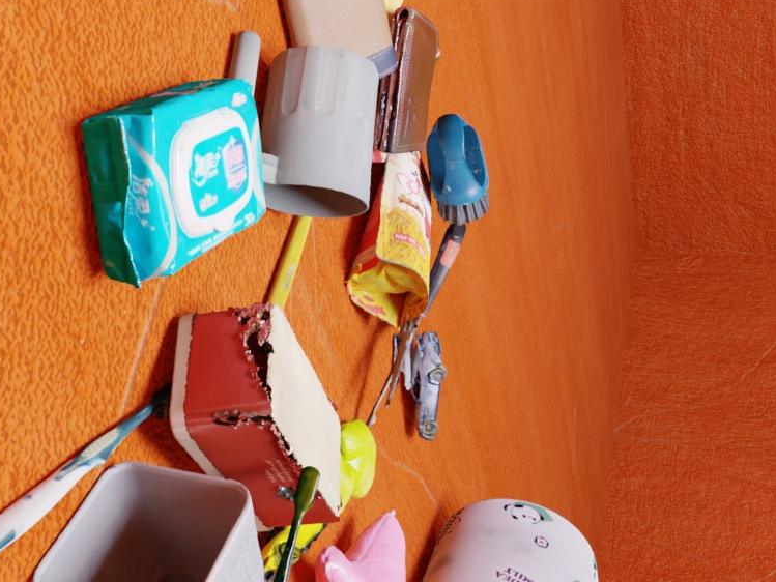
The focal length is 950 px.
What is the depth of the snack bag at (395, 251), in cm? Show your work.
Edges: (419, 153), (369, 314)
True size ≈ 16.0 cm
Apparent size = √((419 - 369)² + (314 - 153)²) = 169 px
Depth = focal length × true size / apparent size = 950 × 16.0 / 169 = 89.9 cm
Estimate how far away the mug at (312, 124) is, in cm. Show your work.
Edges: (303, 46), (303, 216)
True size ≈ 11.8 cm
Apparent size = 216 - 46 = 170 px
Depth = focal length × true size / apparent size = 950 × 11.8 / 170 = 65.9 cm
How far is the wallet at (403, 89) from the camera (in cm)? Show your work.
Edges: (417, 11), (396, 153)
True size ≈ 12.5 cm
Apparent size = √((417 - 396)² + (153 - 11)²) = 144 px
Depth = focal length × true size / apparent size = 950 × 12.5 / 144 = 82.5 cm
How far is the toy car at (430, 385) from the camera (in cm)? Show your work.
Edges: (429, 331), (429, 440)
True size ≈ 11.4 cm
Apparent size = 440 - 331 = 109 px
Depth = focal length × true size / apparent size = 950 × 11.4 / 109 = 99.4 cm
